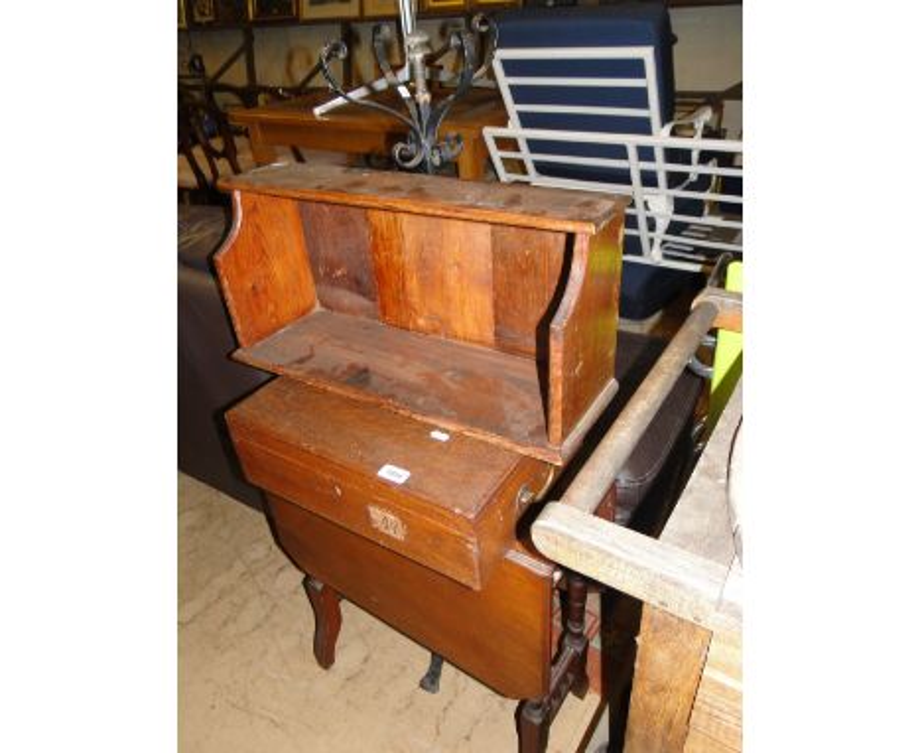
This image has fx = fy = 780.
Tell me how long the box lid at (385, 474) is, end to end.
roughly 16.5 inches
